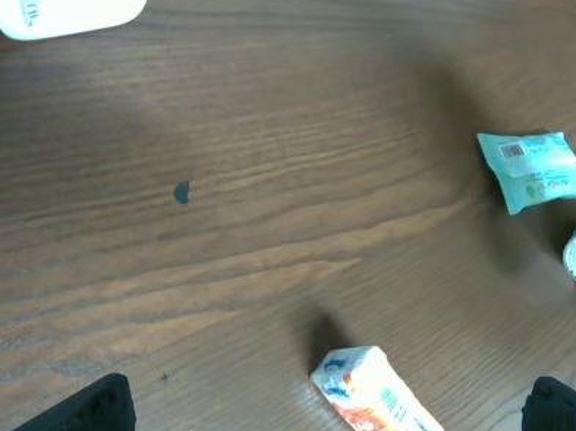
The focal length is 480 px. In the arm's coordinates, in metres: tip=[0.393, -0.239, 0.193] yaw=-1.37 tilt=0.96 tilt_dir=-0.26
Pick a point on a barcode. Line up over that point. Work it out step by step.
Barcode: at (512, 151)
Going straight down, the gripper lands at: (130, 408)
Offset right in the image ≈ 0.316 m
Offset up in the image ≈ 0.246 m
Image right, in the arm's axes = (cos(yaw), sin(yaw)) = (cos(-1.37), sin(-1.37)) = (0.199, -0.980)
Image up, in the arm's axes = (-sin(yaw), cos(yaw)) = (0.980, 0.199)
Move = offset right · image right + offset up · image up = 0.316 · (0.199, -0.980) + 0.246 · (0.980, 0.199) = (0.304, -0.261) m
Target = tip + move = (0.393, -0.239) + (0.304, -0.261) = (0.697, -0.500) m
Distance to move = √(0.304² + (-0.261)²) = 0.401 m
Lined up before moving (within 0.02 m)? 0.401 ≥ 0.02, so no
